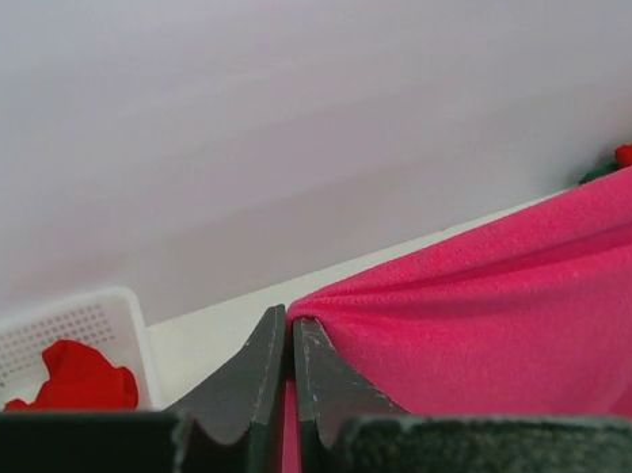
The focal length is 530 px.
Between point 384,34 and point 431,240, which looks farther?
point 431,240

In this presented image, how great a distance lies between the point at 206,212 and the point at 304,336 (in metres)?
0.559

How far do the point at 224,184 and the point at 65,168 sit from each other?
17.7 centimetres

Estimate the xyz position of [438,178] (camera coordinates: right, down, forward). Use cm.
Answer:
(17.7, -8.4, 78.1)

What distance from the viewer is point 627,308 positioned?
0.170m

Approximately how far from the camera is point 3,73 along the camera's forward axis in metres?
0.461

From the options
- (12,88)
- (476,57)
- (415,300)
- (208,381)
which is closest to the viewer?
(208,381)

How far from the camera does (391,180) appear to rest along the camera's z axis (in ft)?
2.447

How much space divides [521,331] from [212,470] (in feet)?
0.454

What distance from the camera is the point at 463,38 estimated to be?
631 mm

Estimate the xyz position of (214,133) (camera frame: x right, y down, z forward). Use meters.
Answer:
(-0.112, -0.113, 0.587)

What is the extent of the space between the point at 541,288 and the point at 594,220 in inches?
0.95

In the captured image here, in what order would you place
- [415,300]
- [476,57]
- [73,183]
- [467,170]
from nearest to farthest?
1. [415,300]
2. [73,183]
3. [476,57]
4. [467,170]

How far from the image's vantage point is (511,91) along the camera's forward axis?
71.8 centimetres

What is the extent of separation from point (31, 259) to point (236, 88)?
309 mm

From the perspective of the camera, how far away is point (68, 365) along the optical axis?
0.669 meters

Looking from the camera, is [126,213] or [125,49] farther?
[126,213]

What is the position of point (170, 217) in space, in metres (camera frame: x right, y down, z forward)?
(-0.177, -0.023, 0.641)

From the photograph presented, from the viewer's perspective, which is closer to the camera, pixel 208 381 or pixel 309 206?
pixel 208 381

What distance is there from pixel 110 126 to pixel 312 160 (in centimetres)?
24.4

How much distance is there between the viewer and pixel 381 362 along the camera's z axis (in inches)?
5.70

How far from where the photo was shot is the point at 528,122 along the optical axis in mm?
772

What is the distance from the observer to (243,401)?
0.263ft
